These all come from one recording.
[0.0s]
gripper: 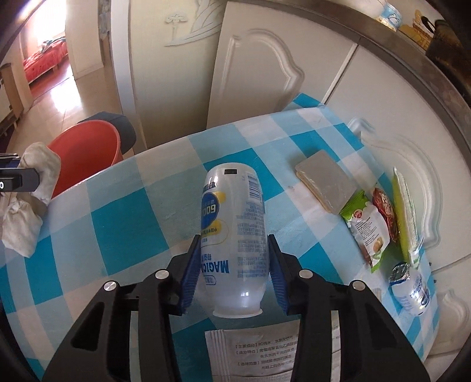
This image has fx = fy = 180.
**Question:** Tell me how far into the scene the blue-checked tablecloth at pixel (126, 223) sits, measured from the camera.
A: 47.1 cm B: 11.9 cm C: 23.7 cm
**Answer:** B

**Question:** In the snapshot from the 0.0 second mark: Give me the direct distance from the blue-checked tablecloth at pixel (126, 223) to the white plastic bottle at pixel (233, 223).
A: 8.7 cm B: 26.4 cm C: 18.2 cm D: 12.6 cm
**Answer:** A

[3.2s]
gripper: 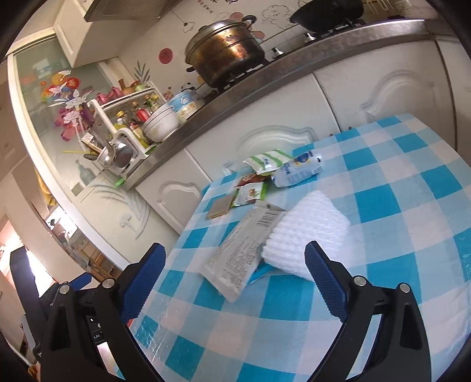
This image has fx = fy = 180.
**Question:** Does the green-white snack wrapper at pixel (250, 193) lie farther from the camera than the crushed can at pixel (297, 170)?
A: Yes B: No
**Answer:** A

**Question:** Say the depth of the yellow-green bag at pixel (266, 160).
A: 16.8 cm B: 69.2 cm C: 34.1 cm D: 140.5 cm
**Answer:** C

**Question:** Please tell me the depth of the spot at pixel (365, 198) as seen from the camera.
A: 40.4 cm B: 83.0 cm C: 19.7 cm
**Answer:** C

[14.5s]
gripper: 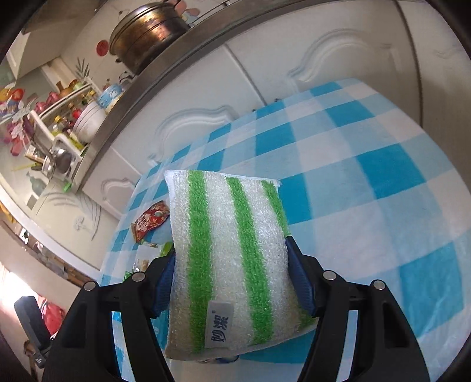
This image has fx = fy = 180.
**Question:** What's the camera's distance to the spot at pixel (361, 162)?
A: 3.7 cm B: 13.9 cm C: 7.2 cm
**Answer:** B

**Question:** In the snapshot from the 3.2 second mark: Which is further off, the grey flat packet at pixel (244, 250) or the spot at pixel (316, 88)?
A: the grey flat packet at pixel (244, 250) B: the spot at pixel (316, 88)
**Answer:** B

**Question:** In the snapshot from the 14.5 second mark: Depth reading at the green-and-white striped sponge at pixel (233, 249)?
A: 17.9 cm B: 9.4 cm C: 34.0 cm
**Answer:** B

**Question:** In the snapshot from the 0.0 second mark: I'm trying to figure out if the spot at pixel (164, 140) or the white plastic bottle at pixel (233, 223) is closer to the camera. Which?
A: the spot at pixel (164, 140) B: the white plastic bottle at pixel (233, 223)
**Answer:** B

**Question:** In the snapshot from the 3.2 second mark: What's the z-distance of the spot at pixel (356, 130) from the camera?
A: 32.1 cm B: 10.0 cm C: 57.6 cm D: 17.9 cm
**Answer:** A

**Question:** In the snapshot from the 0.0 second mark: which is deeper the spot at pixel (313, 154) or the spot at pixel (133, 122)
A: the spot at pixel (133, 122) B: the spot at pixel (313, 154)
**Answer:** A

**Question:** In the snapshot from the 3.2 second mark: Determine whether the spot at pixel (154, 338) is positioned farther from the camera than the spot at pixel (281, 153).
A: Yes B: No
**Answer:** B

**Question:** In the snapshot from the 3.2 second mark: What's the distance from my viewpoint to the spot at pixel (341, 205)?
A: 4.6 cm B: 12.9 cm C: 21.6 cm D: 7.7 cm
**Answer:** C

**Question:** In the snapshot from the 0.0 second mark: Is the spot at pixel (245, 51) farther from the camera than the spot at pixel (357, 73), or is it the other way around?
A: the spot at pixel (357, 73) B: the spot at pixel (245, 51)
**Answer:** B

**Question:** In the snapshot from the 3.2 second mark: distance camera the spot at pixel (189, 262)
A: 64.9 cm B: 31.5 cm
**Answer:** B

